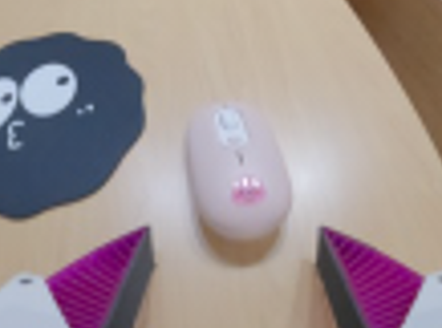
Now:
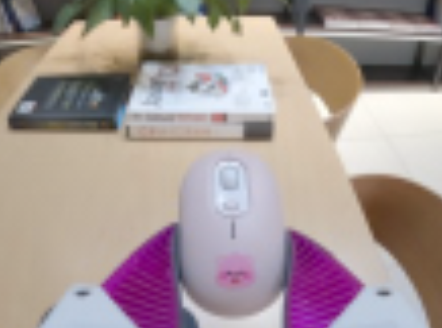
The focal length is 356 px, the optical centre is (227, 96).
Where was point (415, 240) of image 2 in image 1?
[391, 35]
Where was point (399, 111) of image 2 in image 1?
out of view
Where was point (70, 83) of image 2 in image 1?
out of view
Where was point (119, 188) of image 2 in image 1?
out of view
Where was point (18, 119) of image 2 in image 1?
out of view
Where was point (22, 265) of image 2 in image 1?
out of view
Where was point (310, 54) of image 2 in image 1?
out of view
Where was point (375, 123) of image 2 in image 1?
out of view
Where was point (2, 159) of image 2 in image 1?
out of view
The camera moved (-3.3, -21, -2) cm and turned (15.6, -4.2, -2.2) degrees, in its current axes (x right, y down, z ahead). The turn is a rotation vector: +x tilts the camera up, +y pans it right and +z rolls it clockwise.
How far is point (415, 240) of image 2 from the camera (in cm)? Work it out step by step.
In image 1: (391, 35)
Lens distortion: too large to triangulate
Depth by eye ≈ 54.3 cm
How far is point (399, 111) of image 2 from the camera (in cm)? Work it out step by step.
In image 1: out of view, so can't triangulate
Depth by eye ≈ 212.3 cm
